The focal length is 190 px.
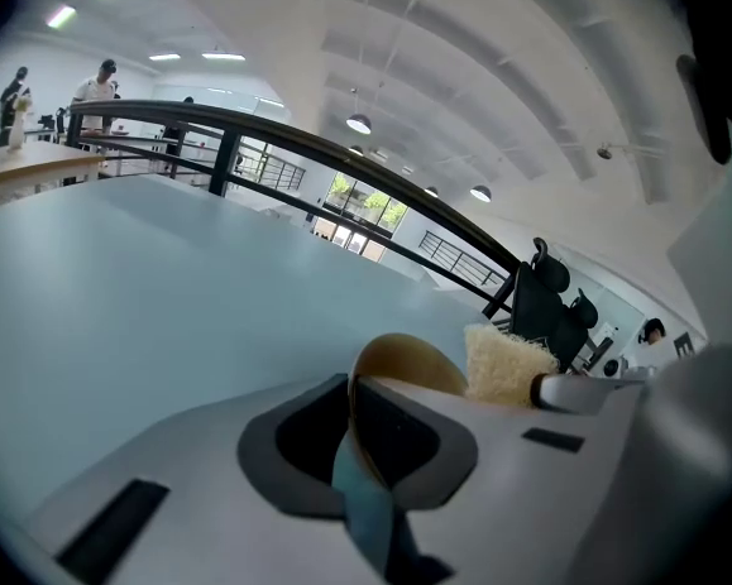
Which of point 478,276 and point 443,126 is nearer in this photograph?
point 443,126

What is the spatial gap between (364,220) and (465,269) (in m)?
3.915

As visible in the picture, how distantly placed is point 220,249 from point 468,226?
803mm

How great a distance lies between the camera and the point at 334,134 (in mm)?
5326

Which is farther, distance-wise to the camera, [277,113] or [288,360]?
[277,113]

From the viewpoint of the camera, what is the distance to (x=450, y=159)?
14.798 feet

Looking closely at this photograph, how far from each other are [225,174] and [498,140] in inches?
197.97

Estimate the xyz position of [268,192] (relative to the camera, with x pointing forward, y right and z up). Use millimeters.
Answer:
(595, -353, 367)

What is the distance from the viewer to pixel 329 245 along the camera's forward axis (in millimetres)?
471

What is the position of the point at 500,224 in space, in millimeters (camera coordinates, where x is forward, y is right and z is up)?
(4466, 3657, 1802)

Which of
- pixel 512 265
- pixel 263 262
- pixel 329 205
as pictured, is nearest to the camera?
pixel 263 262

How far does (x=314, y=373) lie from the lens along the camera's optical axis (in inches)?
6.37

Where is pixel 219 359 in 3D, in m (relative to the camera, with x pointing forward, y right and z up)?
(0.123, -0.115, -0.055)

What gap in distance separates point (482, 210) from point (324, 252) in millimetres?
6580

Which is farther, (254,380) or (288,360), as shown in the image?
(288,360)

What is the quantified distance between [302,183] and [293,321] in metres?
7.733

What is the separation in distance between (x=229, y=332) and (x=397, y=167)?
6.973 meters

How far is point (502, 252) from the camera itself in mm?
743

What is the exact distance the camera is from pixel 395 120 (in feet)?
12.694

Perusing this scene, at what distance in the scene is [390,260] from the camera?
6006 millimetres

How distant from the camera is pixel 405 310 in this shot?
1.214ft

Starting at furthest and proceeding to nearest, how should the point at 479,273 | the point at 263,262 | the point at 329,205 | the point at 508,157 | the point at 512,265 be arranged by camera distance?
the point at 329,205
the point at 479,273
the point at 508,157
the point at 512,265
the point at 263,262

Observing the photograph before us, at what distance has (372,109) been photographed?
370.1 centimetres
